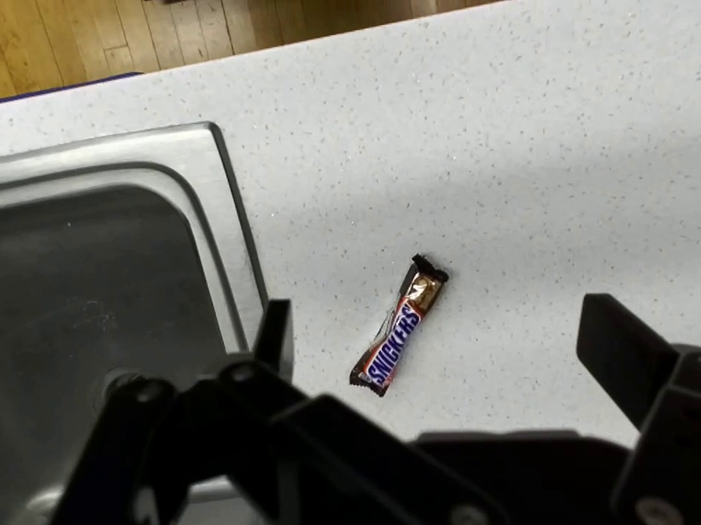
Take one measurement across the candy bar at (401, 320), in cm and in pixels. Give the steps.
True size: about 12.3 cm
Opposite edges: (366, 386), (432, 264)
Size in pixels = sqrt((432 - 366)^2 + (386 - 264)^2) = 139 px
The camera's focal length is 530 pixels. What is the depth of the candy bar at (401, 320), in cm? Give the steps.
Distance = focal length * true size / size in pixels = 530 * 12.3 / 139 = 46.9 cm
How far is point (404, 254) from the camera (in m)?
0.44
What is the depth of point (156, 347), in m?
0.63
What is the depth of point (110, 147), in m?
0.42
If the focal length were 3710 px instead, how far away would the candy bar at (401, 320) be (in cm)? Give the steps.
Distance = focal length * true size / size in pixels = 3710 * 12.3 / 139 = 328.3 cm
